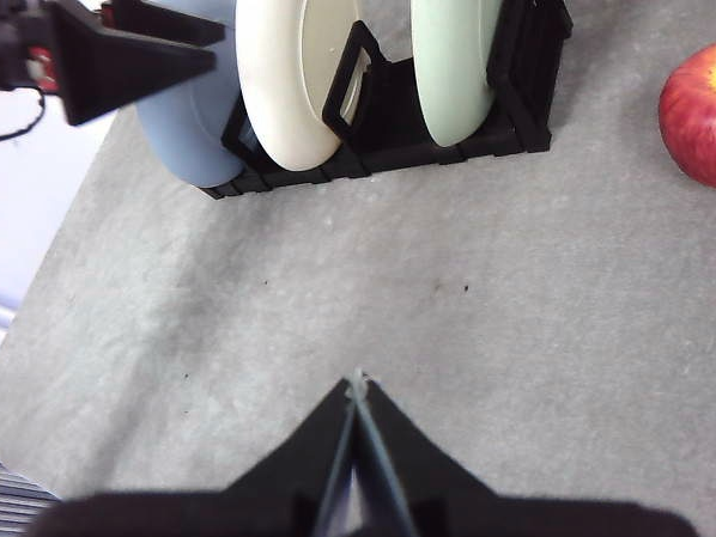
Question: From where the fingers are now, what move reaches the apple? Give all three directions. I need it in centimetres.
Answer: It's 17 cm to the right, 6 cm up and 18 cm forward.

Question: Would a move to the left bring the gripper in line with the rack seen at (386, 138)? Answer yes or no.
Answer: no

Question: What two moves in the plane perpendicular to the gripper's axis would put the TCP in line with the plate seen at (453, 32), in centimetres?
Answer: Move the gripper 5 cm to the right and 9 cm up.

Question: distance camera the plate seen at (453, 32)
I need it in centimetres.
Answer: 30 cm, roughly.

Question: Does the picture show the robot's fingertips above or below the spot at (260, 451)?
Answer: The robot's fingertips appear above the spot at (260, 451) in the picture.

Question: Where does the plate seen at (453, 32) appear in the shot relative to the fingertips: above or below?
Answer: The plate seen at (453, 32) appears above the fingertips in the shot.

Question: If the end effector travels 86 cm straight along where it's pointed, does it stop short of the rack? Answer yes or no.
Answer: no

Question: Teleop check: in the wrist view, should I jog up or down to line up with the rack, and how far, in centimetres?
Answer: Around 2 cm up, I think.

